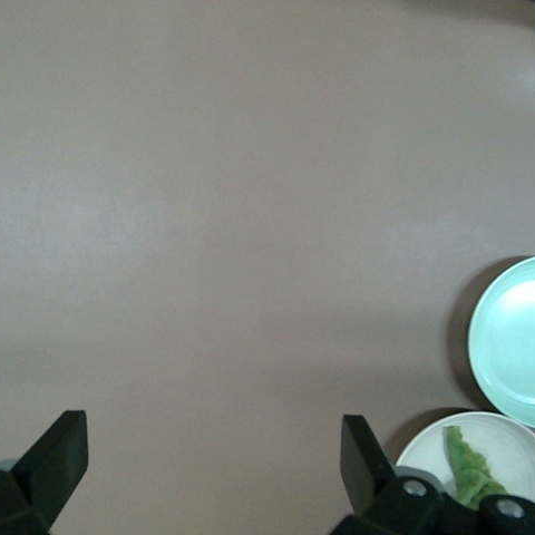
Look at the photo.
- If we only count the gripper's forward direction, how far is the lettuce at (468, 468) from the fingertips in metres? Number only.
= 0.304
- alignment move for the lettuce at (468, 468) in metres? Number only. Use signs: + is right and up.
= 0.265, -0.187
